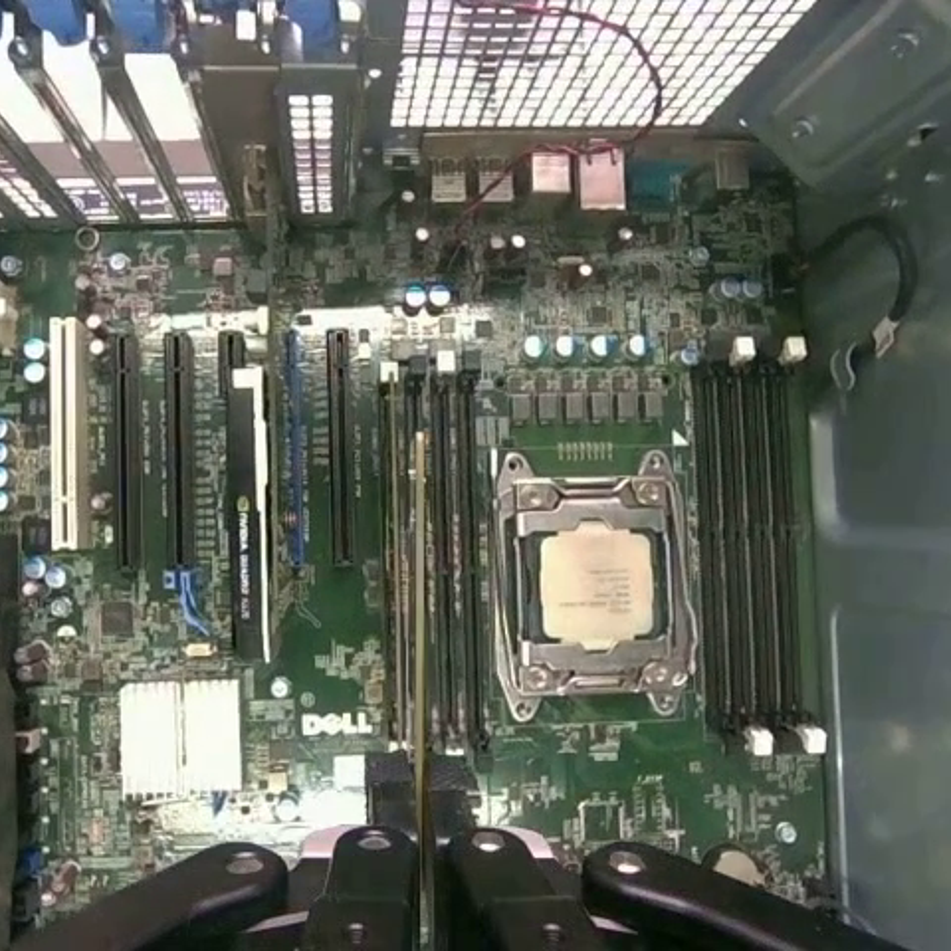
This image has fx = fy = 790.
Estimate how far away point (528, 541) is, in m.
0.302
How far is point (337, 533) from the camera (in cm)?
29.5
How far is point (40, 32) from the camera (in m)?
0.194
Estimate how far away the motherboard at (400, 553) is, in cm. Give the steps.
Actual span: about 30.2 cm
Opposite edges: (23, 567), (807, 538)
Span in pixels = sqrt((807 - 23)^2 + (567 - 538)^2) = 785 px
Distance from the camera = focal length * actual span / span in pixels = 790 * 30.2 / 785 = 30.4 cm
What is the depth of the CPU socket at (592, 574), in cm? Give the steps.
Actual span: about 8.2 cm
Opposite edges: (588, 479), (597, 693)
Span in pixels = sqrt((597 - 588)^2 + (693 - 479)^2) = 214 px
Distance from the camera = focal length * actual span / span in pixels = 790 * 8.2 / 214 = 30.3 cm
